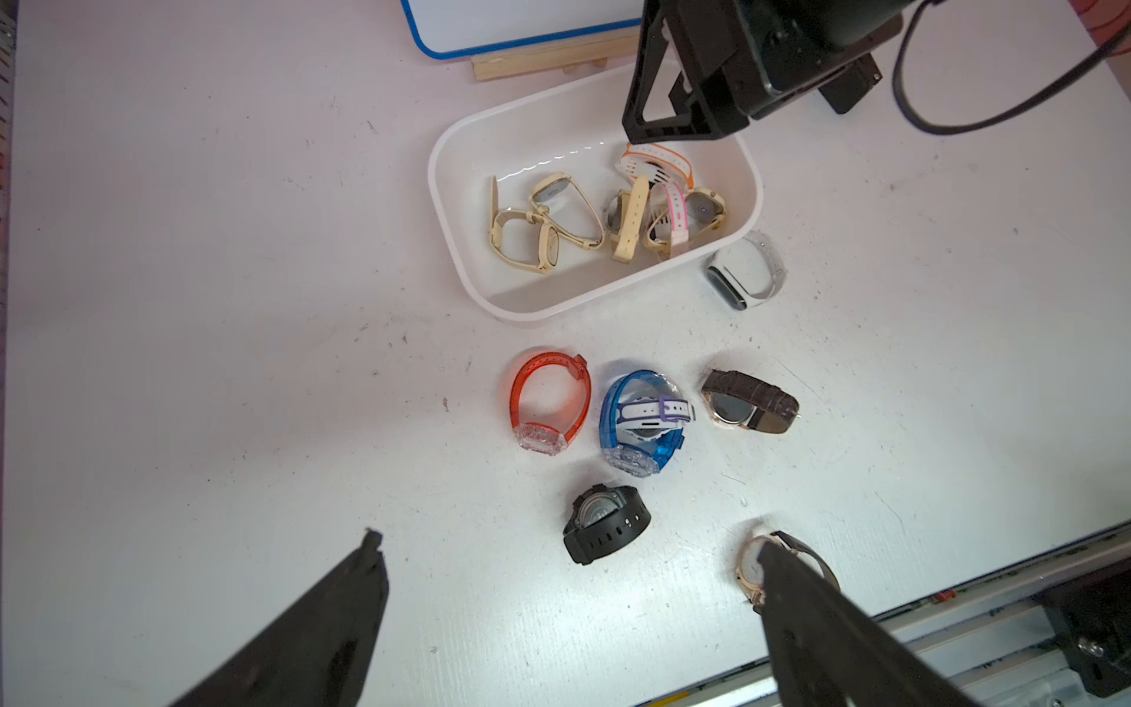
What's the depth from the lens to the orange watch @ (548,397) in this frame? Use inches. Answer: 12.9in or so.
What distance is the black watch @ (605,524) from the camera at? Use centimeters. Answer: Close to 25.4cm.
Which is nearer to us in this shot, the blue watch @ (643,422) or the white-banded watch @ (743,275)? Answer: The blue watch is the nearer one.
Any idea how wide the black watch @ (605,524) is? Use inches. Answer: Approximately 2.4in.
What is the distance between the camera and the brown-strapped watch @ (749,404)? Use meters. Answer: Approximately 0.290m.
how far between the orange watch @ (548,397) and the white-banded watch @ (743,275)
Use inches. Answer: That's roughly 8.1in.
